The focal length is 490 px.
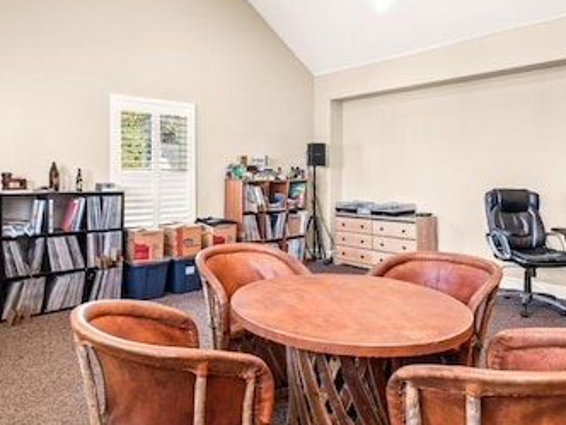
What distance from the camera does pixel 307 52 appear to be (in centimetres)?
660

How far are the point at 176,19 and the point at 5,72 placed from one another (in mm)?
2006

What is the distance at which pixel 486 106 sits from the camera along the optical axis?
553 cm

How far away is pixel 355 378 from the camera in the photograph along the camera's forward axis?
6.01ft

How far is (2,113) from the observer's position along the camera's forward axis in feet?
13.8

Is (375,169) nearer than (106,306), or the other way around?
(106,306)

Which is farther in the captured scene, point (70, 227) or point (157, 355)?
point (70, 227)

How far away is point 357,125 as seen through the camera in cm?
687

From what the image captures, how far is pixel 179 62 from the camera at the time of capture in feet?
18.0

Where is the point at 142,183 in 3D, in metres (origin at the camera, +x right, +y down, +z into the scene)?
(-1.52, -0.32, 5.20)

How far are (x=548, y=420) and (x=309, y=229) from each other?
5.81 m

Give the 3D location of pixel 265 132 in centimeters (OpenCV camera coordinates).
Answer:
(-25, -106, 639)

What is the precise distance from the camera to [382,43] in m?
5.86

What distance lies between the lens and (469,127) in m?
5.69

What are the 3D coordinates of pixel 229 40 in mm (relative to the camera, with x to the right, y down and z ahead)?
(-679, -2150, 5960)

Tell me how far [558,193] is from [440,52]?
1.91 m

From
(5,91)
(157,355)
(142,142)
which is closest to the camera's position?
(157,355)

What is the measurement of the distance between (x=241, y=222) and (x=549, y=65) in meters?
3.57

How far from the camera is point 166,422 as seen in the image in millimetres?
1375

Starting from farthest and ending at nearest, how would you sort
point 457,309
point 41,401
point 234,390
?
point 41,401
point 457,309
point 234,390

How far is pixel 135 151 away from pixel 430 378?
448 cm

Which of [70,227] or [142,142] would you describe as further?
[142,142]

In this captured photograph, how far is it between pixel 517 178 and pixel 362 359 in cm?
422
